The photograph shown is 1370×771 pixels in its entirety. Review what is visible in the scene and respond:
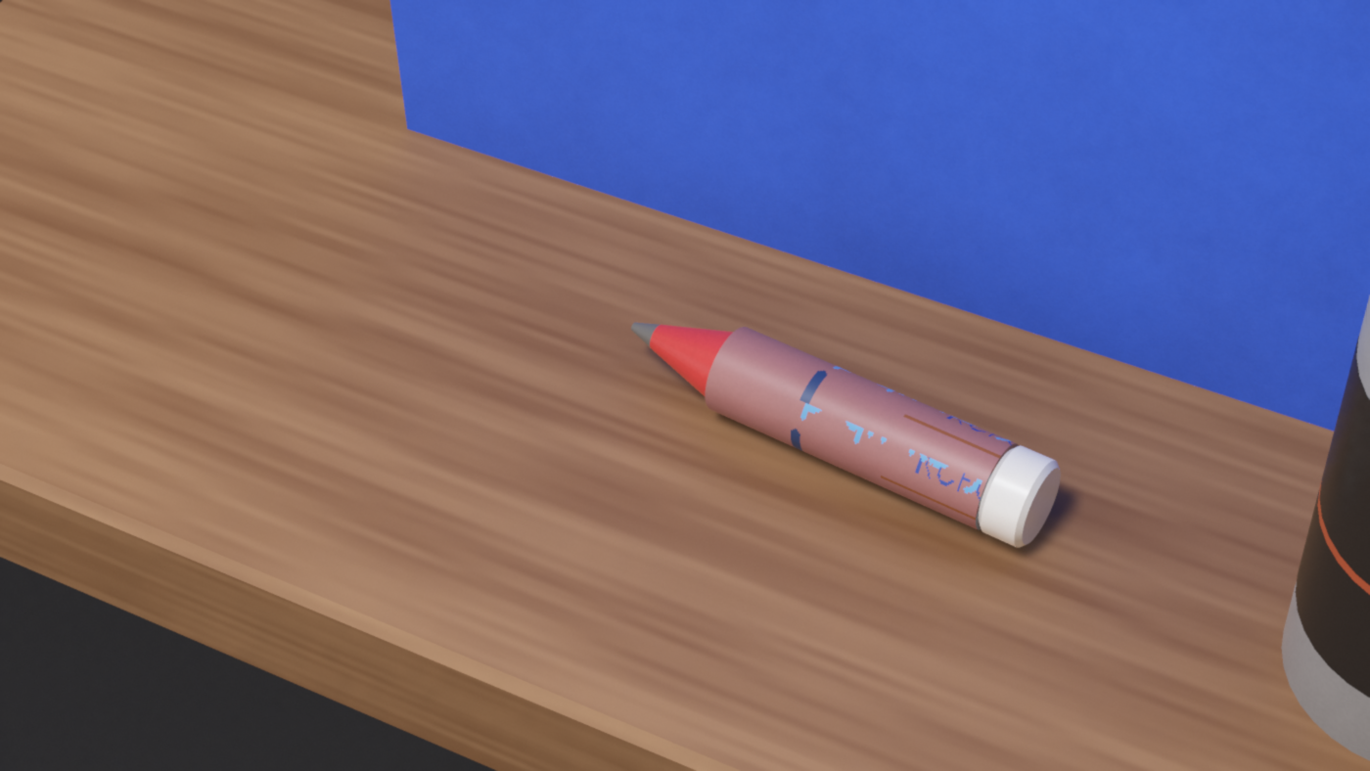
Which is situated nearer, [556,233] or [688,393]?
[688,393]

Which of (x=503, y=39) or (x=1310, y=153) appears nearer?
(x=1310, y=153)

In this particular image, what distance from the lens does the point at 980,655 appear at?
410 mm

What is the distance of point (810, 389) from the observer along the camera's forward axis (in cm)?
43.2

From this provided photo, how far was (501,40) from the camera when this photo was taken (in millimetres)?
478

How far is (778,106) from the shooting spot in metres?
0.45

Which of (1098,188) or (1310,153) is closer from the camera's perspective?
(1310,153)

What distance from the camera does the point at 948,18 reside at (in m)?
0.42

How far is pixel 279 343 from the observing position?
1.527ft

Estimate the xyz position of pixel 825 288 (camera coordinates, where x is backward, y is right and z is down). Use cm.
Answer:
(-47.3, 2.7, -1.9)

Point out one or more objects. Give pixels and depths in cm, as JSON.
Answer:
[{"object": "marker", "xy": [864, 428], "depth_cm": 42.7}]

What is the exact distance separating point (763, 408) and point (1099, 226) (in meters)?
0.07

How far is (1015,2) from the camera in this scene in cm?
41.2

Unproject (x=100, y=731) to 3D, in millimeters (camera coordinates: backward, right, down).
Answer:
(-1444, -349, 207)

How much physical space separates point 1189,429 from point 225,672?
1.10 metres

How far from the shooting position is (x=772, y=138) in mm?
461

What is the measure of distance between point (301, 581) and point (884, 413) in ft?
0.35

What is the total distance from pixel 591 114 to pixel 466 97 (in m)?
0.03
